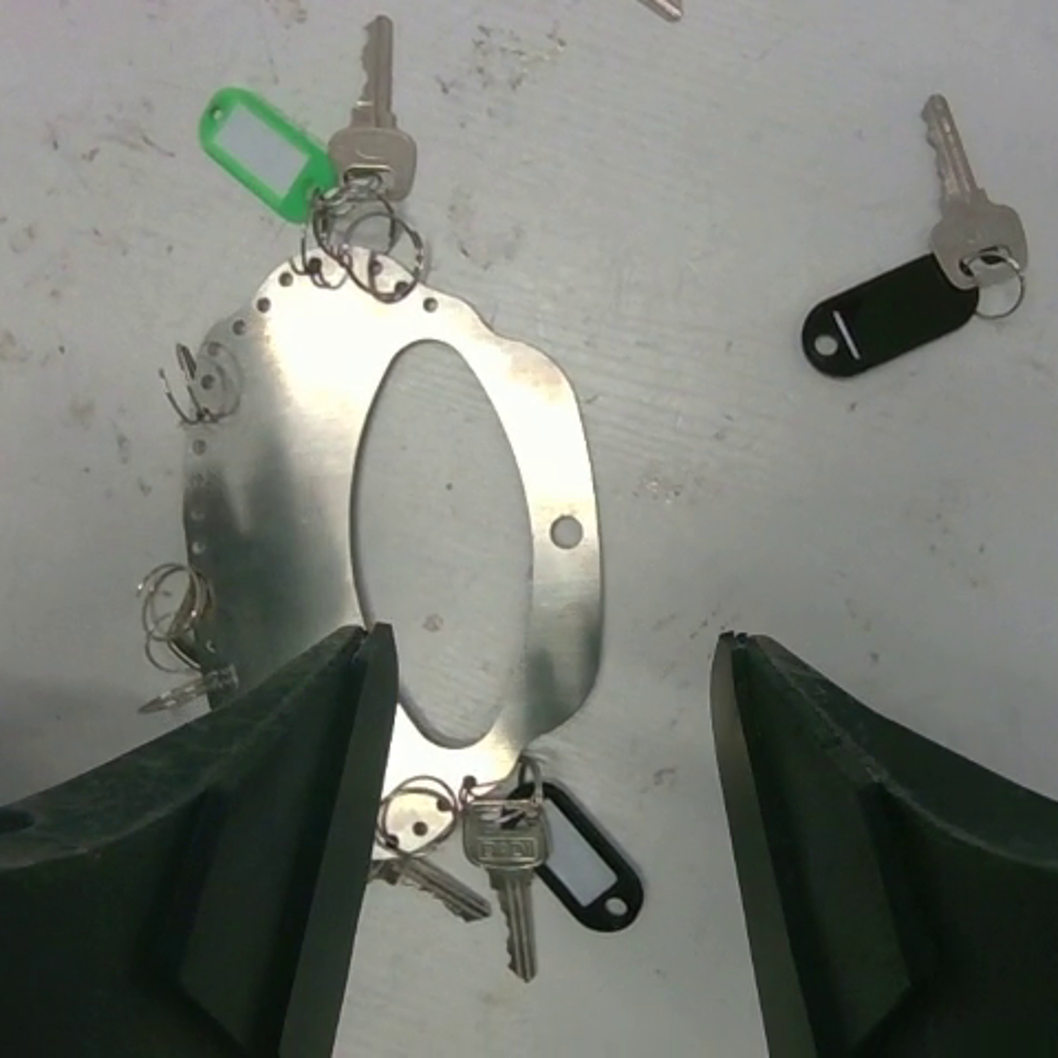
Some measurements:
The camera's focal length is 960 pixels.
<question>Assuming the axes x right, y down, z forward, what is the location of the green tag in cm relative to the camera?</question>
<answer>-8.7, -10.9, 27.6</answer>
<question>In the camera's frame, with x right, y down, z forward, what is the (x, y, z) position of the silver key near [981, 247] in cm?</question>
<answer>11.0, -7.4, 25.3</answer>
